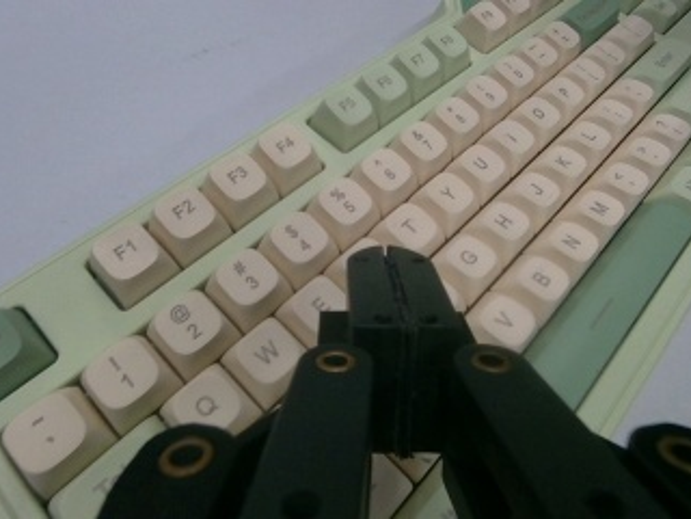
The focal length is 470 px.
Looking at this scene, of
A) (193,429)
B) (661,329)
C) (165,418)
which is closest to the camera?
(193,429)

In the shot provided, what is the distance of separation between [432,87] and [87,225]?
0.460ft

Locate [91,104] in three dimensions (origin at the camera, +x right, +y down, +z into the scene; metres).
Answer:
(-0.114, -0.069, 0.207)

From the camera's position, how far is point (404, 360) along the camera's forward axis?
2.91 inches

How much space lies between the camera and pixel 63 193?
180 millimetres

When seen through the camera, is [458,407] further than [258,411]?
No

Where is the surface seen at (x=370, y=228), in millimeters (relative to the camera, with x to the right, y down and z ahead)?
(8, -10, 144)

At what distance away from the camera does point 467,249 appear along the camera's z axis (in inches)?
5.53

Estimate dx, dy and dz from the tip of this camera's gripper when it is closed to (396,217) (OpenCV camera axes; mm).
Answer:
(8, -20, 30)

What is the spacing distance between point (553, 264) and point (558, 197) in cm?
2.8

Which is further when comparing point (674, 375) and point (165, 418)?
point (674, 375)

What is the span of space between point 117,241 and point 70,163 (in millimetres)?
90

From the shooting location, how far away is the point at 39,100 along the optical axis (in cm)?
20.7

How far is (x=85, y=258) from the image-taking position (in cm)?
13.0

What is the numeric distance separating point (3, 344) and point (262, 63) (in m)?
0.174

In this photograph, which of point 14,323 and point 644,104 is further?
point 644,104

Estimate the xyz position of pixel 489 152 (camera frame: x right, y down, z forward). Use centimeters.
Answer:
(4.9, -3.7, 16.2)

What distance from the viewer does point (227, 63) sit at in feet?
0.751

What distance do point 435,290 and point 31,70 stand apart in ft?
0.766

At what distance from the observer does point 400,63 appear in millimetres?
175

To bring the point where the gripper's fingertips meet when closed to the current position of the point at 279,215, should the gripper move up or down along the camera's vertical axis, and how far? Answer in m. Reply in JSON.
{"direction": "up", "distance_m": 0.021}

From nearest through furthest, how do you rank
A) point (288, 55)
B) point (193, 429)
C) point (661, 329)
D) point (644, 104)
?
point (193, 429) < point (661, 329) < point (644, 104) < point (288, 55)

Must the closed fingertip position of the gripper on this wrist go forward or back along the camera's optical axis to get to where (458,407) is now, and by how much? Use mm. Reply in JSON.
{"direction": "back", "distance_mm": 48}

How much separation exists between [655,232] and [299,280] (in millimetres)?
116

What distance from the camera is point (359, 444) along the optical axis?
5.3 centimetres

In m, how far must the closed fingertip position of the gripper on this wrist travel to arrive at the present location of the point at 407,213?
0.040

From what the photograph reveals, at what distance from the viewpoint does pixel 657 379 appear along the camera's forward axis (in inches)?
6.07
